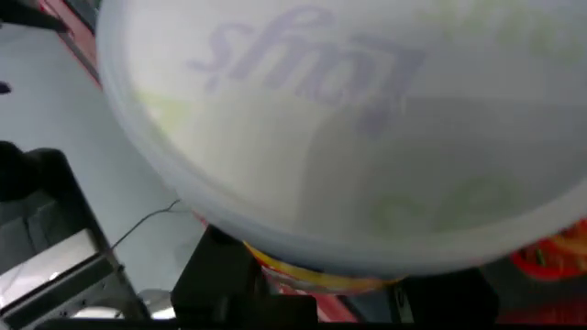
**Question:** Please determine how far apart the spot at pixel (x=537, y=296) and the spot at pixel (x=503, y=274) are. I need it in mm. Answer in a sentence.
**Answer:** distance from the spot at pixel (x=537, y=296) to the spot at pixel (x=503, y=274) is roughly 35mm

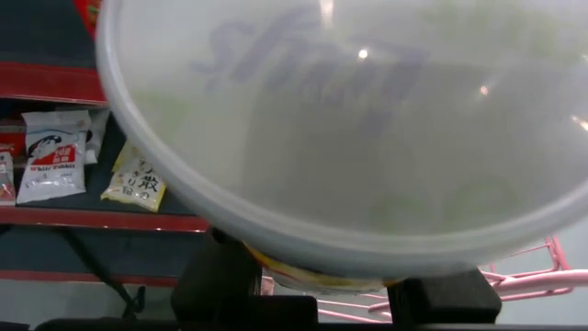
**Question:** Please determine how far apart the spot at pixel (x=98, y=246) and the spot at pixel (x=105, y=292) are. I need it in mm. Answer in a sentence.
**Answer:** distance from the spot at pixel (x=98, y=246) to the spot at pixel (x=105, y=292) is roughly 175mm

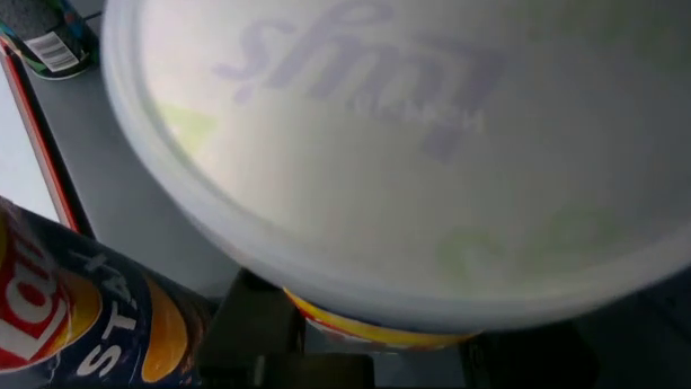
**Question:** Please determine how far apart the spot at pixel (x=94, y=315) and the spot at pixel (x=81, y=337) are. I need it in mm. Answer in a sentence.
**Answer:** distance from the spot at pixel (x=94, y=315) to the spot at pixel (x=81, y=337) is roughly 7mm

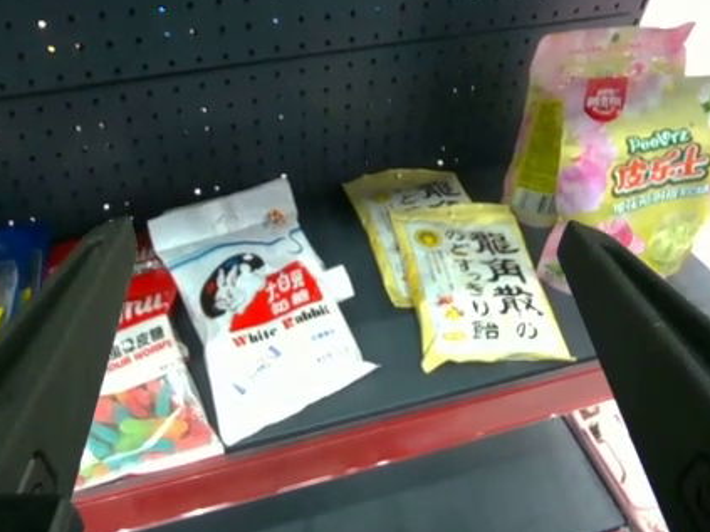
**Question:** Please determine how far apart the pink-green pouch @ (x=630, y=136) and the spot at pixel (x=378, y=66) are. I need it in mm. Answer in a sentence.
**Answer:** distance from the pink-green pouch @ (x=630, y=136) to the spot at pixel (x=378, y=66) is roughly 248mm

